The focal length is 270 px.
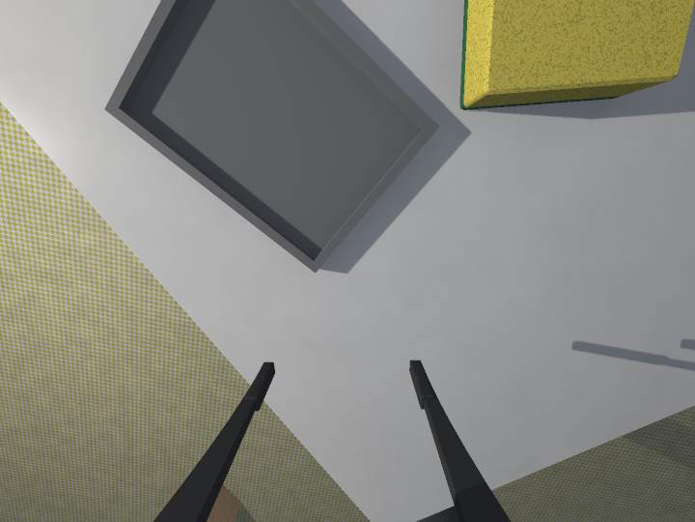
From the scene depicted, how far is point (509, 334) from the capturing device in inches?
9.99

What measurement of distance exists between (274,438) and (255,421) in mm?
124

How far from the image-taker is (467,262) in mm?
235

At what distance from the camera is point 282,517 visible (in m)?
1.402

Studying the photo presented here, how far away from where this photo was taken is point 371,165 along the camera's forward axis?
0.211m

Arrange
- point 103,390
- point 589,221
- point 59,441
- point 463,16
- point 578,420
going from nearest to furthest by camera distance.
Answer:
1. point 463,16
2. point 589,221
3. point 578,420
4. point 103,390
5. point 59,441

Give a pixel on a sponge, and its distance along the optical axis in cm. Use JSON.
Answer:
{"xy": [568, 49], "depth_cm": 15.7}

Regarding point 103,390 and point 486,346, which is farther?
point 103,390

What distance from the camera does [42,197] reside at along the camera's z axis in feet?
3.160

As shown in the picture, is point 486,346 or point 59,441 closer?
point 486,346

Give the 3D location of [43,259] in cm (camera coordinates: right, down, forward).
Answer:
(-114.3, -0.5, 102.7)

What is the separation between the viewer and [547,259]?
0.233 metres

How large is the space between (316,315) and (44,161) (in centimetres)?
127.2

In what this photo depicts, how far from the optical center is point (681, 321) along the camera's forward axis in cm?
24.8

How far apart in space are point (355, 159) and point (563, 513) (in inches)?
82.17

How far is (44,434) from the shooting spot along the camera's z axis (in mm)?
1263

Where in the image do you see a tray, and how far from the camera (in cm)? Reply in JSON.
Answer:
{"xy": [271, 115], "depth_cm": 20.1}

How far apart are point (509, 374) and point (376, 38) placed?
0.308 m

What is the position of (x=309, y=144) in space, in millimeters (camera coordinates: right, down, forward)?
(-29, -88, 207)
